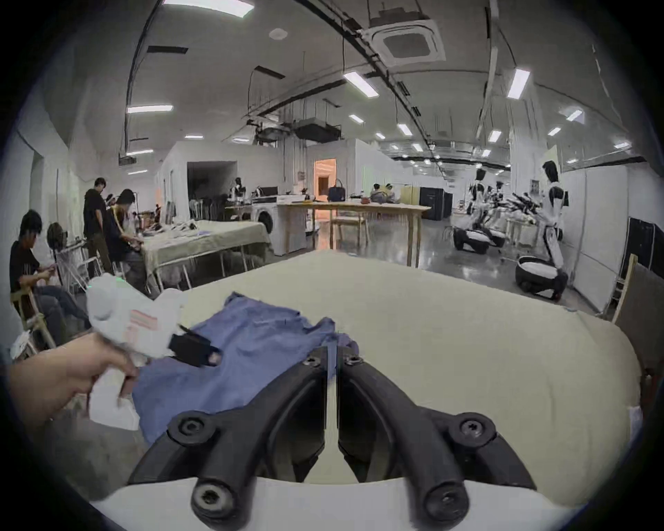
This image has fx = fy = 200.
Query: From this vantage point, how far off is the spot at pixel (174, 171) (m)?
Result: 4.459m
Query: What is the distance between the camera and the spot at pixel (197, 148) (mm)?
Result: 4777mm
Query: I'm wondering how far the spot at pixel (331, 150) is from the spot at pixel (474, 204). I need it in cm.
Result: 573.7cm
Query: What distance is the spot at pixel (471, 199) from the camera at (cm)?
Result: 281.4cm
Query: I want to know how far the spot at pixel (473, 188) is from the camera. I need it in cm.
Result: 265.5cm
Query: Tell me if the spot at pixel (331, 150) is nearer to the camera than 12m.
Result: yes
